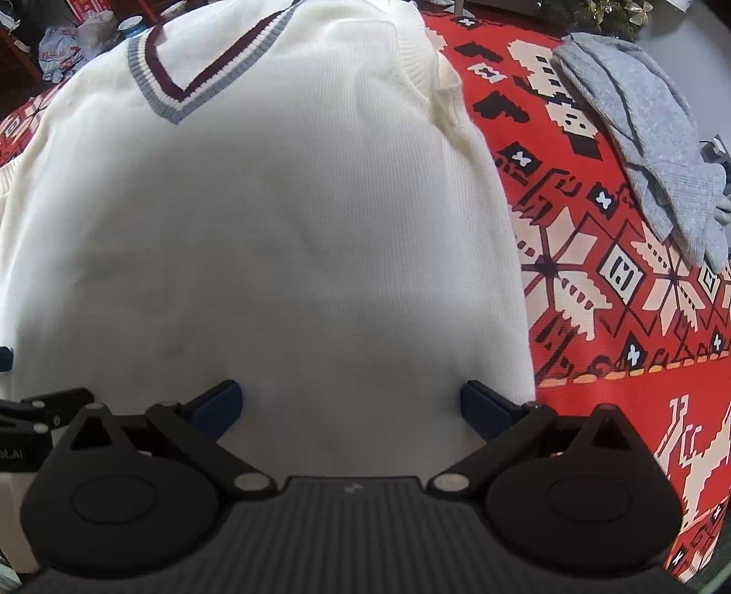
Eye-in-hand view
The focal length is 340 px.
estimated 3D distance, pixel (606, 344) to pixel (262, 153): 238 mm
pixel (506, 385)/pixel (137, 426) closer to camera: Pixel (137, 426)
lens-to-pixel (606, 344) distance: 159 mm
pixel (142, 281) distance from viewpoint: 170 mm
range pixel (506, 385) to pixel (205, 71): 297 mm
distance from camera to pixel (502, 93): 199 mm
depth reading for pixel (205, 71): 200 mm
